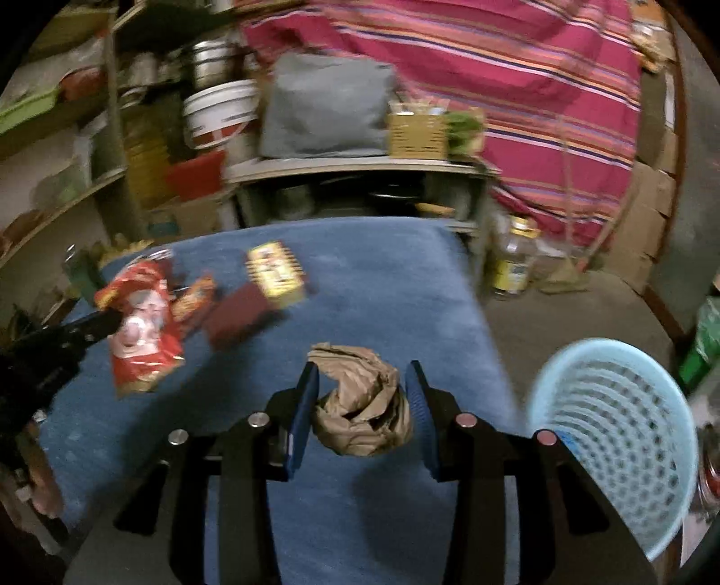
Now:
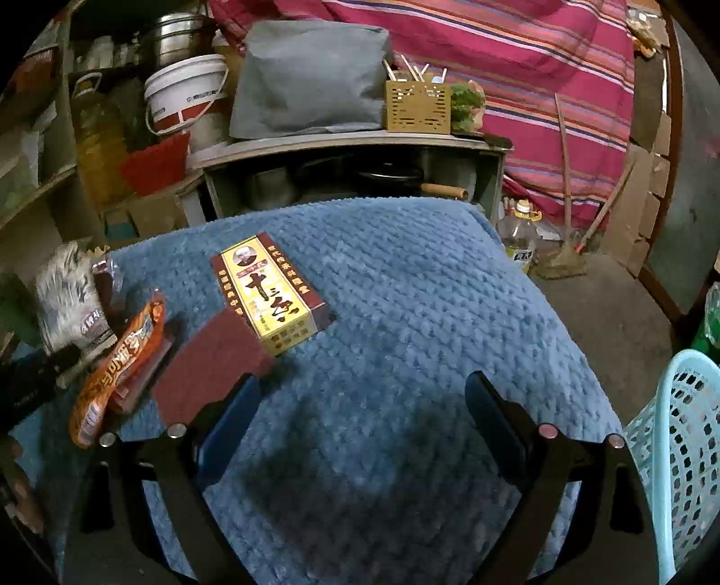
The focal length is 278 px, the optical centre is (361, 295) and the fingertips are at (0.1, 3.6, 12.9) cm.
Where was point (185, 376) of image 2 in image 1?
[221, 317]
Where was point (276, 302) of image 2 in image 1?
[281, 279]
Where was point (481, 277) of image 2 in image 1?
[418, 272]
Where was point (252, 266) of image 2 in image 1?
[269, 259]
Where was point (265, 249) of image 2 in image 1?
[280, 249]
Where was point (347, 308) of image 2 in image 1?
[324, 286]
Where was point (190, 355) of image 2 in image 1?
[226, 306]
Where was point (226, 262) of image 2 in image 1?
[253, 256]
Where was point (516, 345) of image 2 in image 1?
[424, 312]
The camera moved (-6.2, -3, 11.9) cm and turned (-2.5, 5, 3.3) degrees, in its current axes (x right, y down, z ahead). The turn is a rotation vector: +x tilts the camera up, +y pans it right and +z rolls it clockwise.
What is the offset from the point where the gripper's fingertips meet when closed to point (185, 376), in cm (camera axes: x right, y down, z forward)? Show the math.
In image 1: (221, 317)
Lens distortion: too large to triangulate
Estimated depth ~ 13.6 cm
Right of the camera ~ -10.4 cm
Down from the camera ~ 4.8 cm
Offset = (right, down, depth) - fingertips = (-10.4, 4.8, 13.6) - (0.1, 3.6, 12.9) = (-10.5, 1.2, 0.7) cm
Would the fingertips close on that exact spot? no
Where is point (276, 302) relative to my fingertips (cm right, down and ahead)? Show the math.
In image 1: (281, 279)
Lens distortion: small
Corrected for the turn = (281, 279) rotated by (2.5, -5, -3.3) degrees = (253, 272)
Parallax in y = 272 - 302 = -30 px
Pixels from centre = 272 - 295 = -23 px
Depth = (focal length * move down - pixels from centre * move ahead) / parallax = (278 * (-3) - (-23) * 11.9) / (-30) = (-834 - (-273.7)) / (-30) = -560.3 / (-30) = 18.7 cm
Right of the camera ~ -5.9 cm
Down from the camera ~ 0.5 cm
Offset = (right, down, depth) - fingertips = (-5.9, 0.5, 18.7) - (0.1, 3.6, 12.9) = (-6.0, -3.1, 5.8) cm
Would the fingertips close on that exact spot? no
